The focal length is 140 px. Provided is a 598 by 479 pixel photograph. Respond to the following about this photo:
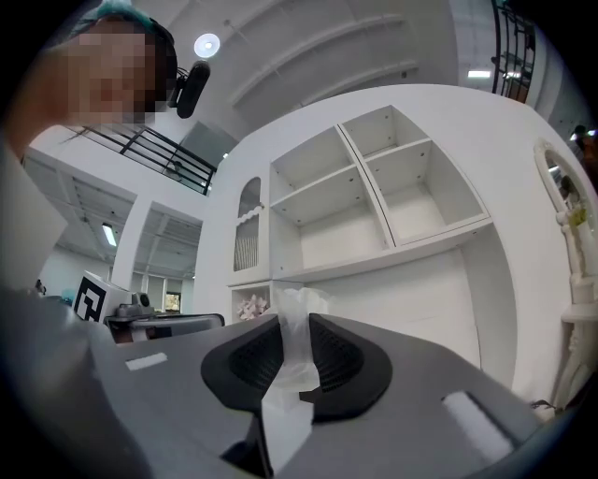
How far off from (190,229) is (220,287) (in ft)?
6.201

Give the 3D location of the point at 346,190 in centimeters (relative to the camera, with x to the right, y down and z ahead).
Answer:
(19.4, -20.9, 55.5)

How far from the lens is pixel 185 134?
2167 mm

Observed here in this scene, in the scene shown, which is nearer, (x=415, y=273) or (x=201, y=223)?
(x=415, y=273)

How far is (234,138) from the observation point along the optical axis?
2.812 m

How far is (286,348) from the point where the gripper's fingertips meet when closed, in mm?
36

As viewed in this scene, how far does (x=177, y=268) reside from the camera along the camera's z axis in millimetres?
4184

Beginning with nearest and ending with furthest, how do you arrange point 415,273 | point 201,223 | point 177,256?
point 415,273, point 201,223, point 177,256

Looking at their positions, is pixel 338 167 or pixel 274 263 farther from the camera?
pixel 338 167

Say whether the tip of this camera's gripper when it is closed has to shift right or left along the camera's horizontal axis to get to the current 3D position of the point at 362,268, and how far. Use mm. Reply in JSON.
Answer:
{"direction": "right", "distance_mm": 230}

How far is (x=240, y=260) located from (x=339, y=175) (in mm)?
549

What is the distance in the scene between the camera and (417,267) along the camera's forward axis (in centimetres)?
44.6

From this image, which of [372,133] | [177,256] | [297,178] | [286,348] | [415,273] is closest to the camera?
[286,348]

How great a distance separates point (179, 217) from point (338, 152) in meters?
2.202

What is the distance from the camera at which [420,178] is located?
47.6 cm

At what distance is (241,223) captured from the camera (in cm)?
69.3

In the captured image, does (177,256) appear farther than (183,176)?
Yes

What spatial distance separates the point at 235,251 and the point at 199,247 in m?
1.493

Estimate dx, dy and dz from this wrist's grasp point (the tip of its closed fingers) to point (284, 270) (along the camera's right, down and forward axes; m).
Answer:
(-0.055, 0.072, 0.466)

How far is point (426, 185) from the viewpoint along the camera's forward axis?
48.3cm

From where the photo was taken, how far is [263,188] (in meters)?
0.673

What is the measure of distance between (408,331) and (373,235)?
0.414m

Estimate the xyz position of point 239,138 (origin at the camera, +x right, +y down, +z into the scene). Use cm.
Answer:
(-149.5, -253.5, 292.2)

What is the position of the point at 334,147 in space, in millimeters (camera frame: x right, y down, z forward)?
(184, -499, 664)

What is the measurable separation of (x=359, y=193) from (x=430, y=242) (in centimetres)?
37.6

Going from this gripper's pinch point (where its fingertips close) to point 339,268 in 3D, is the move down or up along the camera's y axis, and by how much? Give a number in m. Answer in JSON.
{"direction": "down", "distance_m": 0.028}

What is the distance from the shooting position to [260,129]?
183.5 centimetres
